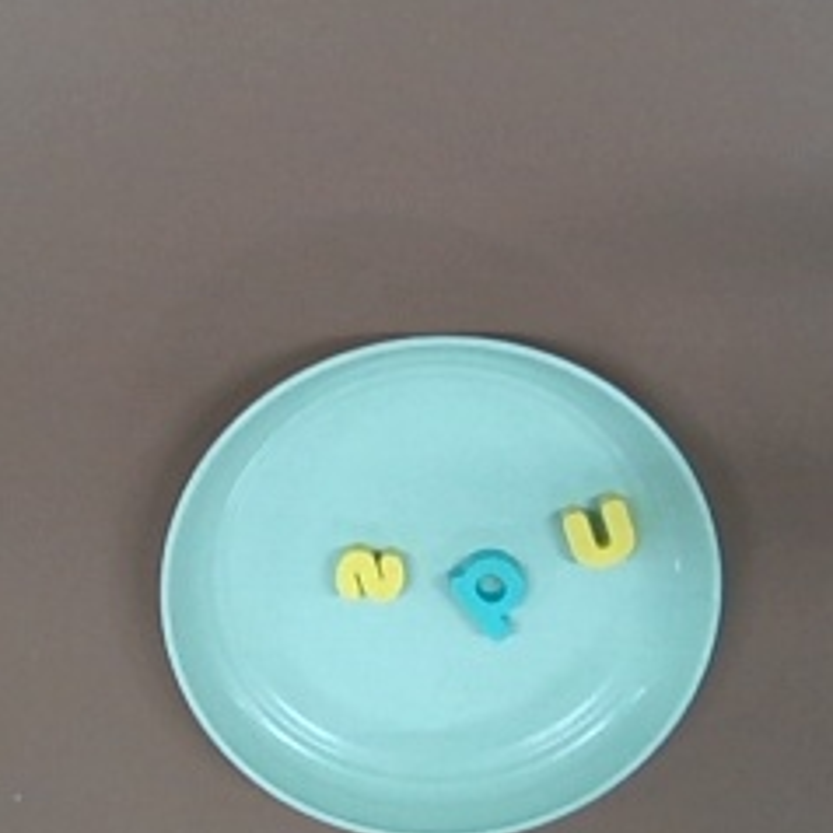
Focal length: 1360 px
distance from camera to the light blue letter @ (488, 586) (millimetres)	499
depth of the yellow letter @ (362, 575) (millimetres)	494
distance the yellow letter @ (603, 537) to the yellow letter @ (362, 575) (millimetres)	88
